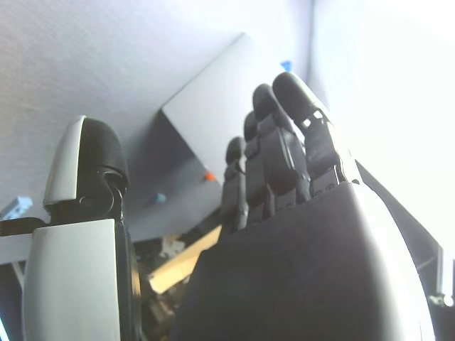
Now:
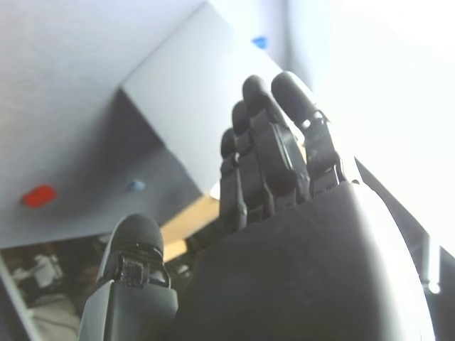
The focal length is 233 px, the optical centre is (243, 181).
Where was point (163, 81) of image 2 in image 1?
[202, 105]
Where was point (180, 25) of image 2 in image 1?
[219, 54]
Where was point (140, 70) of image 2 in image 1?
[180, 94]
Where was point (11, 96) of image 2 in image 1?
[67, 119]
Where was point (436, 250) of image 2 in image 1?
[450, 264]
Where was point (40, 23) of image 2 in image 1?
[102, 56]
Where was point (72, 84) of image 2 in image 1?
[121, 108]
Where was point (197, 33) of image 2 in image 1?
[235, 62]
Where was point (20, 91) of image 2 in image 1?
[75, 115]
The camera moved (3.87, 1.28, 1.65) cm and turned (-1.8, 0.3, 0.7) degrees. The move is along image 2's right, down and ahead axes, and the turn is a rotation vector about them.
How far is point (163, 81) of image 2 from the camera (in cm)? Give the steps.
Same point in image 1: (202, 105)
Lens distortion: small
Without the rotation = (202, 105) rotated by (1.8, -0.3, -0.7) degrees = (199, 97)
Parallax in x = 199 - 163 = 36 px
Pixels from centre = 199 - 243 = -44 px
Depth = (focal length × move right - pixels from centre × move ahead) / parallax = (233 × 3.87 - (-44) × 1.65) / 36 = (901.71 - (-72.6)) / 36 = 974.31 / 36 = 27.1 cm
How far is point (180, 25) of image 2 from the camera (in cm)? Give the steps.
Same point in image 1: (219, 54)
Lens distortion: small
Without the rotation = (219, 54) rotated by (1.8, -0.3, -0.7) degrees = (216, 45)
Parallax in x = 216 - 180 = 36 px
Pixels from centre = 216 - 243 = -27 px
Depth = (focal length × move right - pixels from centre × move ahead) / parallax = (233 × 3.87 - (-27) × 1.65) / 36 = (901.71 - (-44.55)) / 36 = 946.26 / 36 = 26.3 cm
